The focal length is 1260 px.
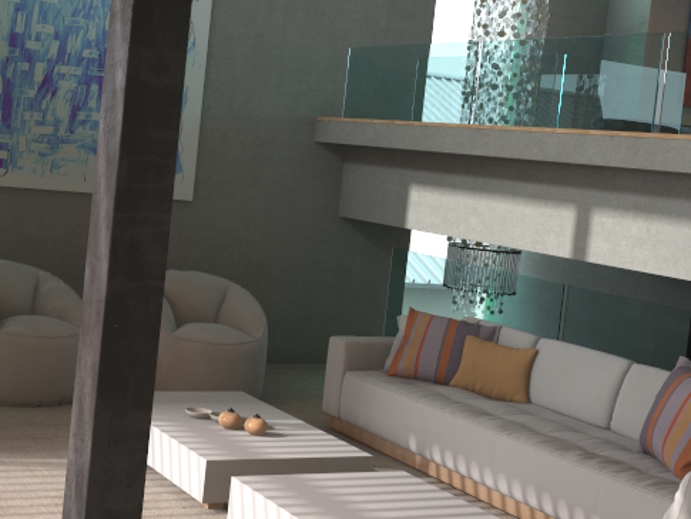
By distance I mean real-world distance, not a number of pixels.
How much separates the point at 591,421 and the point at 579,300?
1.74 m

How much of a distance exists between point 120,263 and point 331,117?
24.3ft

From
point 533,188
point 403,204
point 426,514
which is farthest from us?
point 403,204

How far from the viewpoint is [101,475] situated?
2.43 m

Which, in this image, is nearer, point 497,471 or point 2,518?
point 2,518

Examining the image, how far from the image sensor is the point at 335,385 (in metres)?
7.72

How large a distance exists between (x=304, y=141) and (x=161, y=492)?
441 centimetres

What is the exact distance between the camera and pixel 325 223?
1007 cm

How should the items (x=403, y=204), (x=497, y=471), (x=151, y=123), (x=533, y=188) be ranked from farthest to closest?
(x=403, y=204), (x=533, y=188), (x=497, y=471), (x=151, y=123)

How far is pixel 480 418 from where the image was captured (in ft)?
21.7

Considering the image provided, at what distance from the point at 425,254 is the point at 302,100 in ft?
5.07

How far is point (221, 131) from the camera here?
9498mm

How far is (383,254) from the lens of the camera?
1039cm

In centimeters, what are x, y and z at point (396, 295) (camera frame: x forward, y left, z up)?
(1027, -41, -29)

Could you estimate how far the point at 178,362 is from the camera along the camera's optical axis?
792cm

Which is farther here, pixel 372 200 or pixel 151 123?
pixel 372 200

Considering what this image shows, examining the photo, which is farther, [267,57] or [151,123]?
[267,57]

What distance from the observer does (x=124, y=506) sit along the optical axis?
96.9 inches

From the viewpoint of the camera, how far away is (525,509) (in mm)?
6244

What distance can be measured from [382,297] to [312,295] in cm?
66

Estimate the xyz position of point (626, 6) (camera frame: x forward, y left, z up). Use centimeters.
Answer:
(1111, -243, 221)

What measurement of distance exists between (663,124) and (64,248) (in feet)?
14.0

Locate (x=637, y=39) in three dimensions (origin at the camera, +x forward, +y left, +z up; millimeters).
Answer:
(7261, -1651, 1254)
